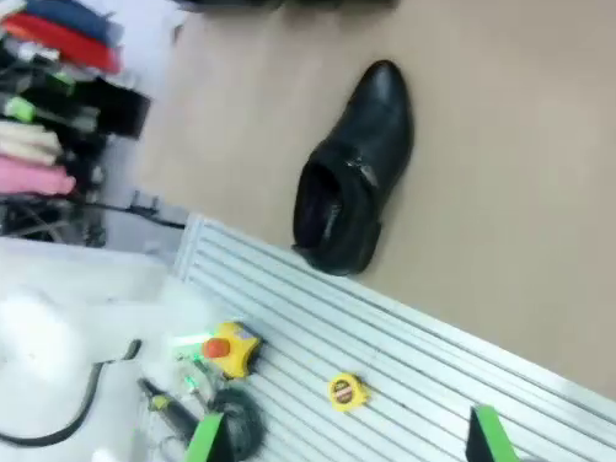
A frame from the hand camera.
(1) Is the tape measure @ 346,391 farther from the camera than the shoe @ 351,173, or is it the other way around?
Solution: The tape measure.
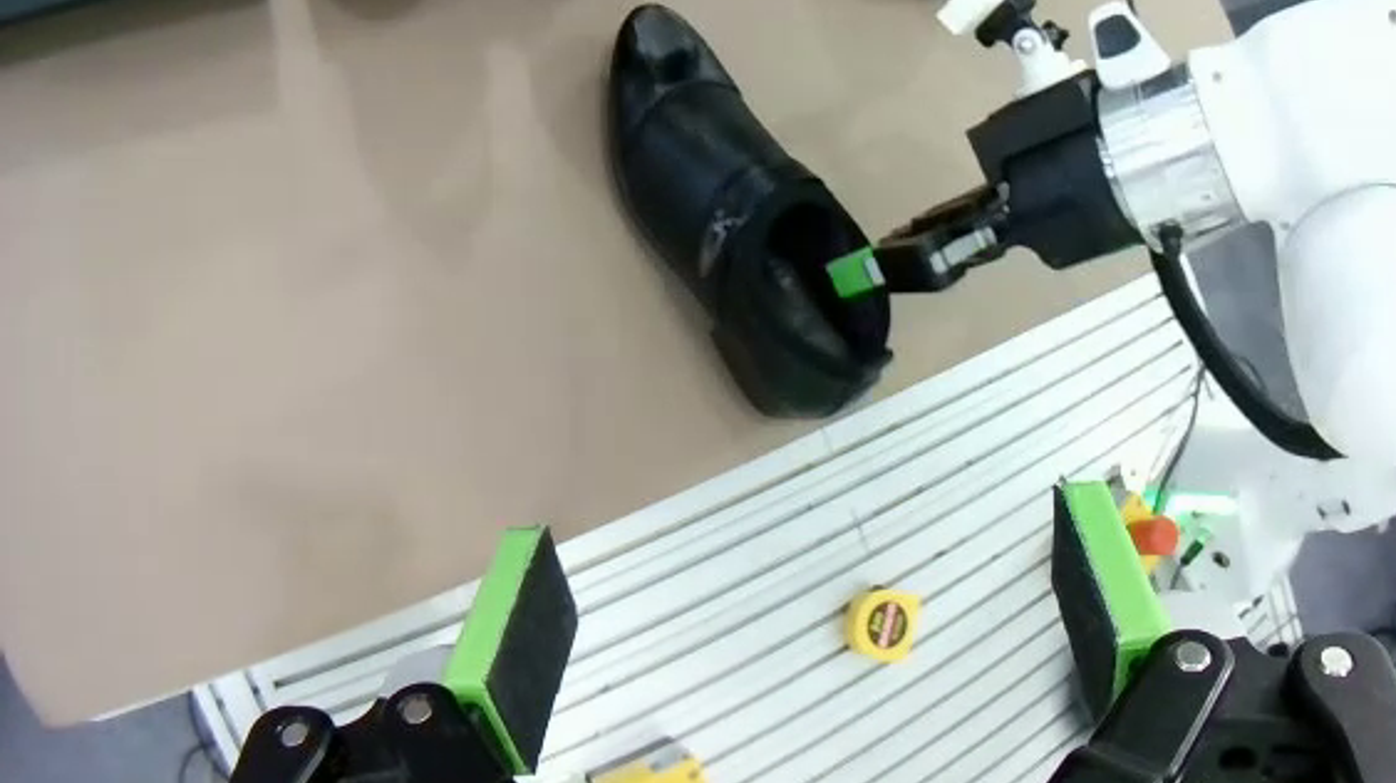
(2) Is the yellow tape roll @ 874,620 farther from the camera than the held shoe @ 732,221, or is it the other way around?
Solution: The yellow tape roll.
